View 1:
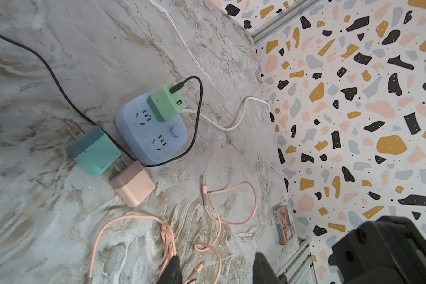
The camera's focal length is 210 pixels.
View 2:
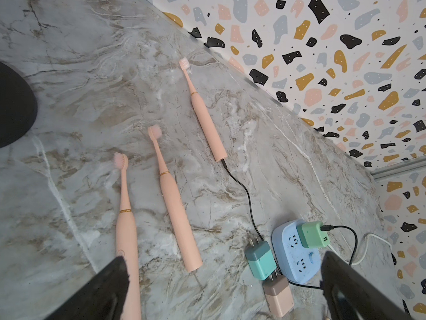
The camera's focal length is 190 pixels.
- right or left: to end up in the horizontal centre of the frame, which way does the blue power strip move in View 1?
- Right.
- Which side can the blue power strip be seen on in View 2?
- Right.
